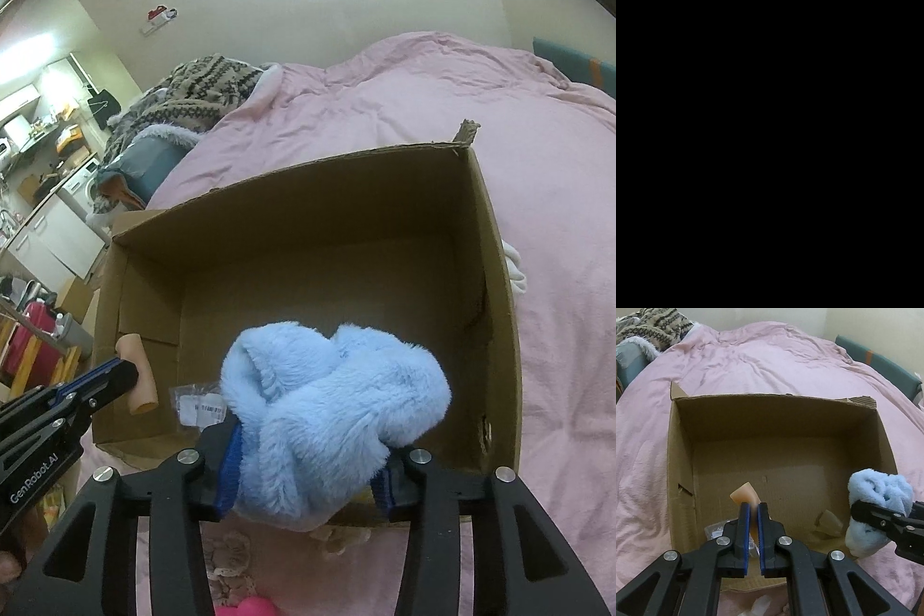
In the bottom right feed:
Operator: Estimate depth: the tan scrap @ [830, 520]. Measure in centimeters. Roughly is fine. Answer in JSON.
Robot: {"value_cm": 24}
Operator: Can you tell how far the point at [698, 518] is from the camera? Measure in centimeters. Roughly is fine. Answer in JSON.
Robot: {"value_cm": 21}
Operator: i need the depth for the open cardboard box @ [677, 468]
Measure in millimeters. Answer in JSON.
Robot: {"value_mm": 149}
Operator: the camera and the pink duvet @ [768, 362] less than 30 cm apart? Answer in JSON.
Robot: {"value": false}
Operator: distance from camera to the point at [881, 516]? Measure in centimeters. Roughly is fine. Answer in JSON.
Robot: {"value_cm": 11}
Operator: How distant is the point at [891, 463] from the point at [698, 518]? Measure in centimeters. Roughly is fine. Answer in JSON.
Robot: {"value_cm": 28}
